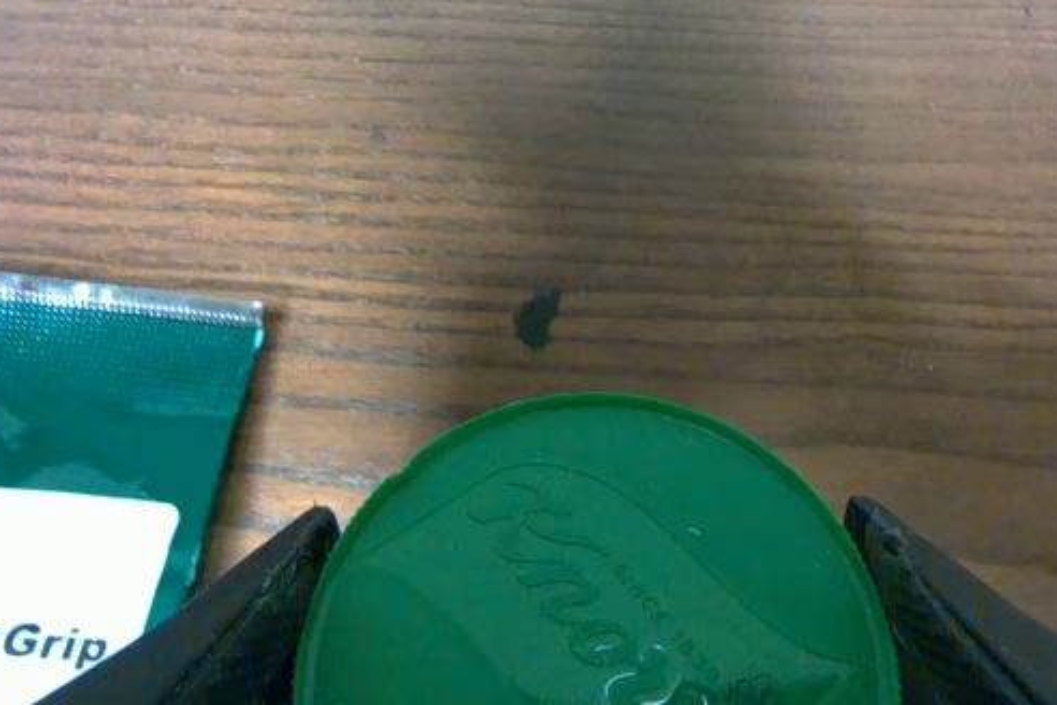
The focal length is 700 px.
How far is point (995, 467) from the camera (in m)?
0.174
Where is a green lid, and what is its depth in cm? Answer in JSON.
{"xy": [596, 557], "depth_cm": 7.9}
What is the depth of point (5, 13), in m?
0.178
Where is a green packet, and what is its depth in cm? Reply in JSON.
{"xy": [76, 379], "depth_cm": 14.4}
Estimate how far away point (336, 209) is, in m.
0.174
